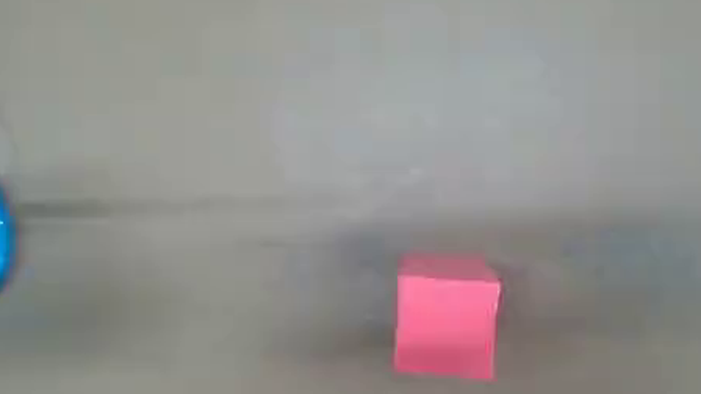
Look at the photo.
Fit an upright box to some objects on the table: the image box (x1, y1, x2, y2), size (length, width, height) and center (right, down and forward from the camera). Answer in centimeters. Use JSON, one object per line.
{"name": "pink cube", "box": [394, 255, 501, 380], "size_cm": [6.3, 5.9, 12.6], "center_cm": [6.5, 7.3, 40.9]}

